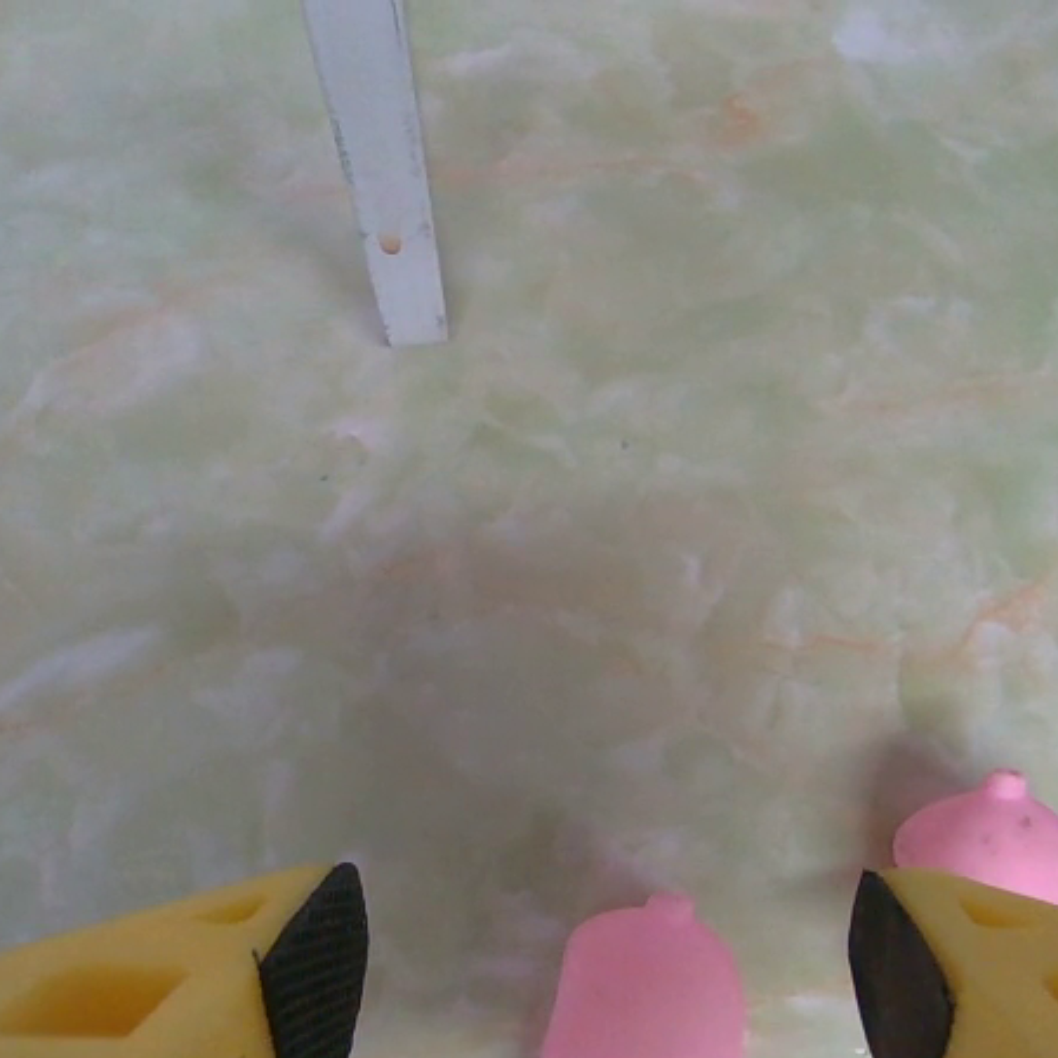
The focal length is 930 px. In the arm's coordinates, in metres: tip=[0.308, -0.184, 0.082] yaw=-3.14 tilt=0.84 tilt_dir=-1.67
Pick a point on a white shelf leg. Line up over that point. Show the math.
White shelf leg: pixel (385, 177)
Where the gripper would land: (567, 864)
Error right in the image ≈ -0.033 m
Error up in the image ≈ 0.094 m
Image right, in the arm's axes = (cos(yaw), sin(yaw)) = (cos(-3.14), sin(-3.14)) = (-1.000, -0.002)
Image up, in the arm's axes = (-sin(yaw), cos(yaw)) = (0.002, -1.000)
Move = error right × image right + error up × image up = -0.033 × (-1.000, -0.002) + 0.094 × (0.002, -1.000) = (0.033, -0.094) m
Target = tip + move = (0.308, -0.184) + (0.033, -0.094) = (0.341, -0.278) m
Distance to move = √(0.033² + (-0.094)²) = 0.100 m
Lined up already (within 0.02 m)? 0.100 ≥ 0.02, so no
